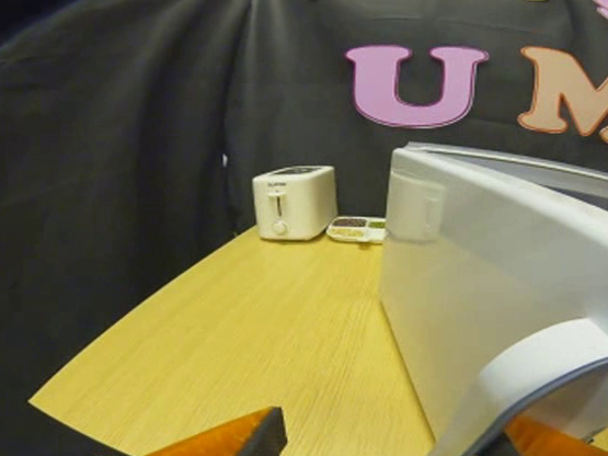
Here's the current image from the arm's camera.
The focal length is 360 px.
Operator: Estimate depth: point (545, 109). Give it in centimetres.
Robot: 60.5
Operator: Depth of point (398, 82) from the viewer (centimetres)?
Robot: 70.7
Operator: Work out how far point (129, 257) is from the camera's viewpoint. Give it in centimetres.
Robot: 70.5
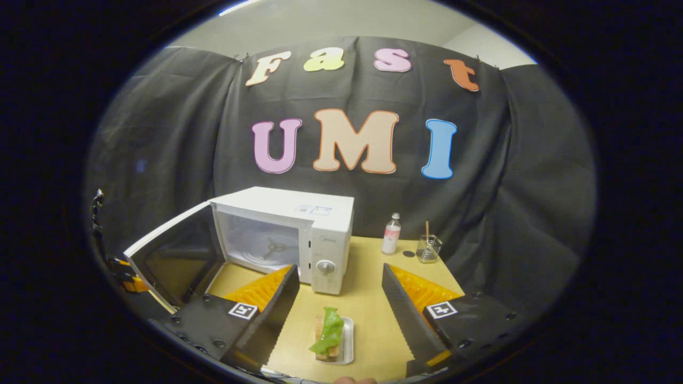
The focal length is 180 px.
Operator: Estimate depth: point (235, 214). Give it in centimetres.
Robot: 40.6
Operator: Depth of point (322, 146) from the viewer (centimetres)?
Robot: 73.5
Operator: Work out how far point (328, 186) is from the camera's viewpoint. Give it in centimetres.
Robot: 77.2
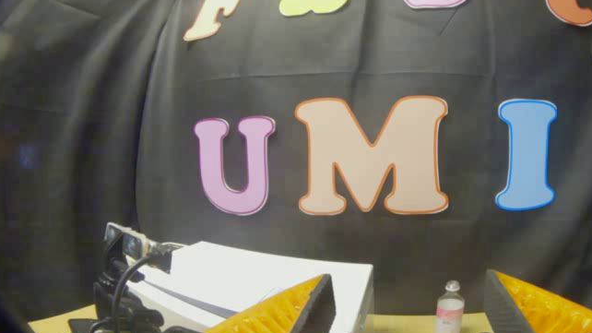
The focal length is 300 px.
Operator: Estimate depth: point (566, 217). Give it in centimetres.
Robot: 48.2
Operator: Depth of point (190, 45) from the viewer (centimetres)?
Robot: 94.3
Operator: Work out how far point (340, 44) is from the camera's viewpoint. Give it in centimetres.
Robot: 71.4
